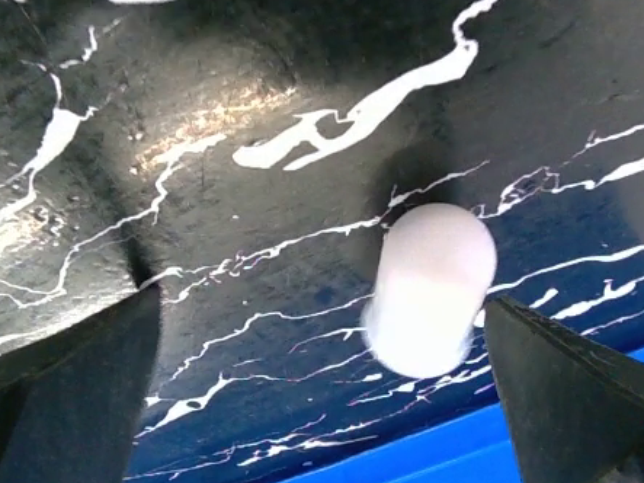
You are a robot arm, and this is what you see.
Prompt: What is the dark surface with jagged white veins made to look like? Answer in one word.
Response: Marble

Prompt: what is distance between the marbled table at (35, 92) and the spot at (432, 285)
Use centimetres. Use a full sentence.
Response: The real-world distance between the marbled table at (35, 92) and the spot at (432, 285) is approximately 8.8 cm.

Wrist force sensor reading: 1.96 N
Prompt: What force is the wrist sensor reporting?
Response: 1.96 N

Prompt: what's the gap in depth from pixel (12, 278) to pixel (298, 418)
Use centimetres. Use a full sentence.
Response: The additional distance from the camera to pixel (298, 418), beyond pixel (12, 278), is 9.7 cm.

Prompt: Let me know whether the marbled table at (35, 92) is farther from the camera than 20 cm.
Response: no

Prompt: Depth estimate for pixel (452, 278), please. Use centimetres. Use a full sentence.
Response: The estimated depth of pixel (452, 278) from the camera is 12.7 cm.

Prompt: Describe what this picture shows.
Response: A smooth, rounded white object sits on a dark surface with white marble-like veins, with dark gripper fingers at the lower left and right and something bright blue at the bottom right.

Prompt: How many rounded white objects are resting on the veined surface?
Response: Just one

